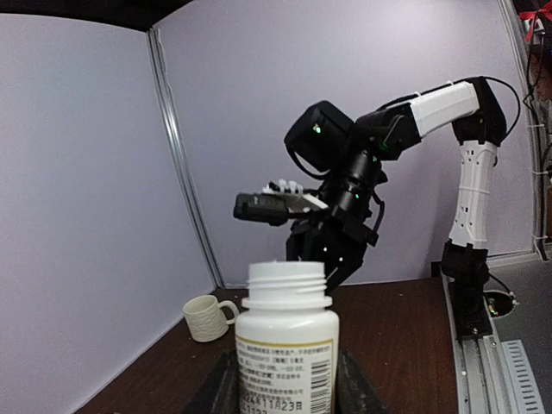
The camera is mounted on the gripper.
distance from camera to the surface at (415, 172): 66.5 centimeters.
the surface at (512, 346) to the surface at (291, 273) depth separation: 27.1 centimeters.
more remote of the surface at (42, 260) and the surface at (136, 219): The surface at (136, 219).
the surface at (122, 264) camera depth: 68.4 centimeters.
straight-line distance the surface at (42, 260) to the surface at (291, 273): 67.5 centimeters.
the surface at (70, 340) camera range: 49.9 centimeters.
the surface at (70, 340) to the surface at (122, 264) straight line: 24.9 centimeters.
